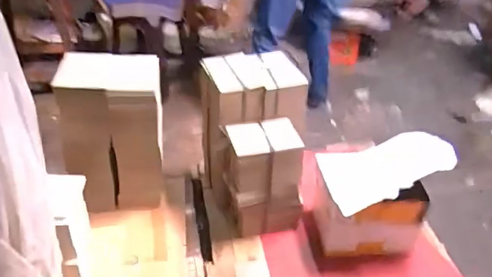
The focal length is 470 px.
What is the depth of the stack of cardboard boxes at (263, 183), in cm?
156.5
